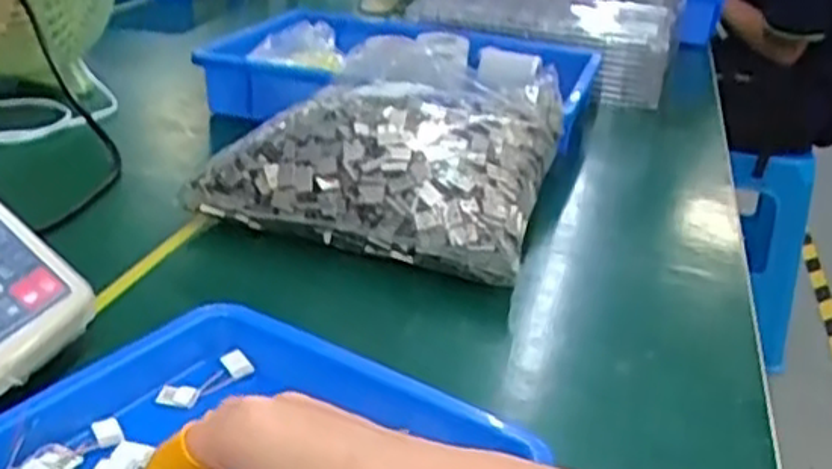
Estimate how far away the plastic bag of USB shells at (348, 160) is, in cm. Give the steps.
Endpoints: (183, 188), (520, 267)
Real span ~ 26.2 cm
Span in the image = sqrt((520 - 183)**2 + (267 - 188)**2) = 346 px
Focal length ~ 870 px
Distance from the camera = focal length * real span / span in the image = 870 * 26.2 / 346 = 65.9 cm
